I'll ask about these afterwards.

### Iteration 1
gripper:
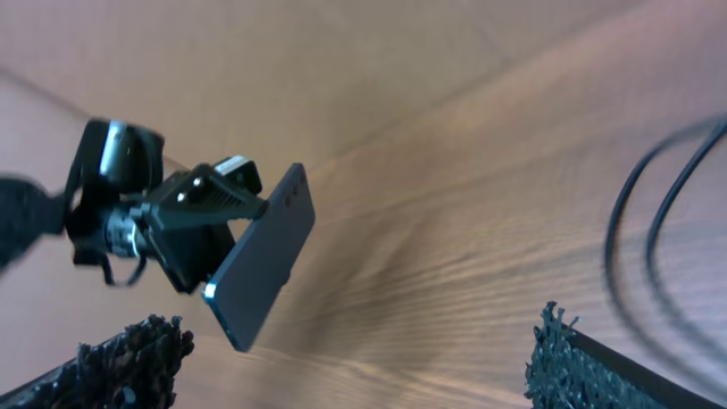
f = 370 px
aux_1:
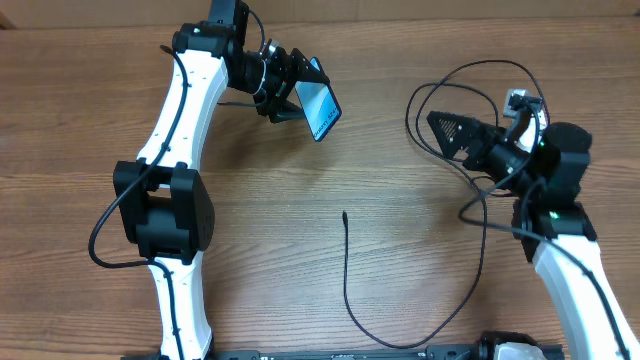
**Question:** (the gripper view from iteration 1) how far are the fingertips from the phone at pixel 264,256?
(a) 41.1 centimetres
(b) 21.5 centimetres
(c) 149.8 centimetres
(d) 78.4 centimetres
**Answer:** b


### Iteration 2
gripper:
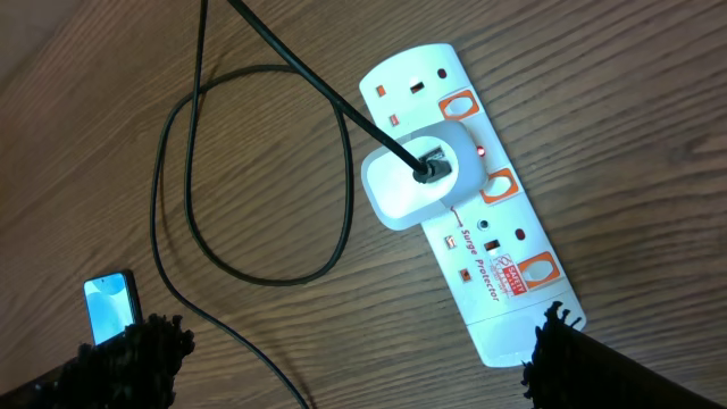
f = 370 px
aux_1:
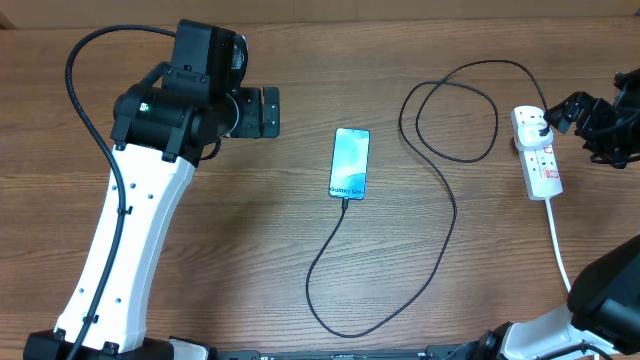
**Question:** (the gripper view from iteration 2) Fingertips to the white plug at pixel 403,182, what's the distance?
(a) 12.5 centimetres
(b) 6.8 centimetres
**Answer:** a


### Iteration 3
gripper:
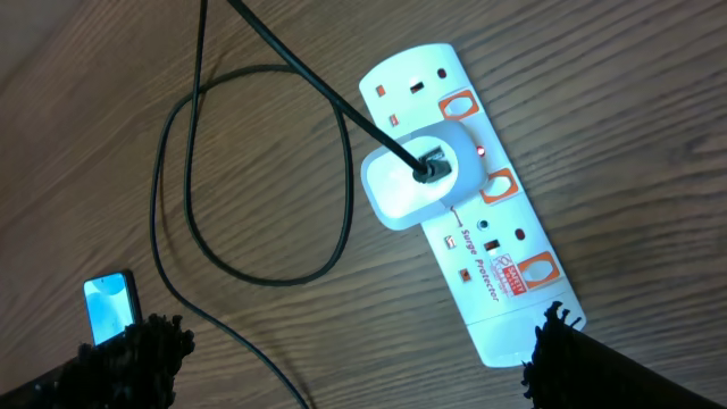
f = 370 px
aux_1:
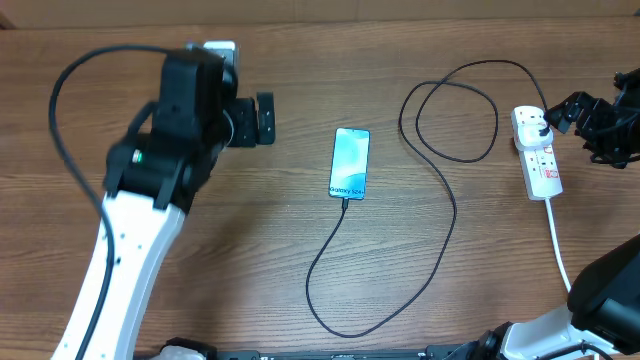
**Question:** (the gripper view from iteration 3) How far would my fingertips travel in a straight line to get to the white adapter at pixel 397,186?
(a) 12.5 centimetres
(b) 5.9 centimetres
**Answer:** a

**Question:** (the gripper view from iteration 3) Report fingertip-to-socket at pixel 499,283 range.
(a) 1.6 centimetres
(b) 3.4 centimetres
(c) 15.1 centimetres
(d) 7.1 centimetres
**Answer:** c

